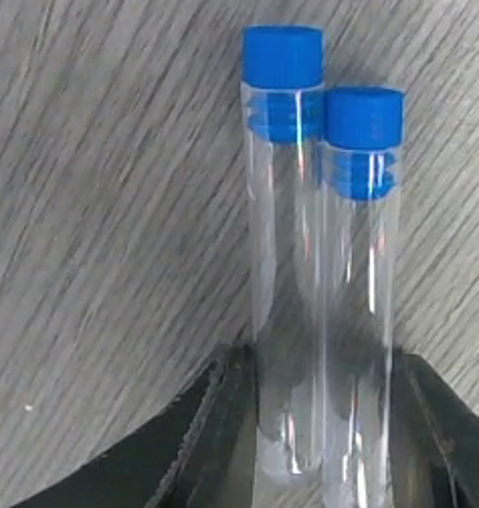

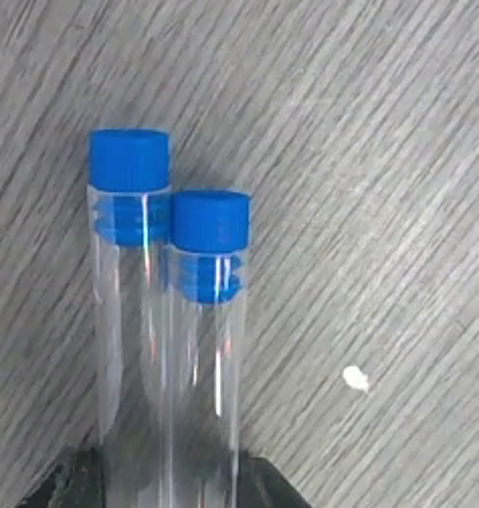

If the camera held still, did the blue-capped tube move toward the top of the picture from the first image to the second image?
No.

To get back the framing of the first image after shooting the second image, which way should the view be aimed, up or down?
Down.

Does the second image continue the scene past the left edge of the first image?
No.

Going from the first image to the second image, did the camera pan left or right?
Right.

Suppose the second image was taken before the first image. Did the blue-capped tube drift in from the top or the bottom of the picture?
The bottom.

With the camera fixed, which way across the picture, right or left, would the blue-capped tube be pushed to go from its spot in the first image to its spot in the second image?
Left.

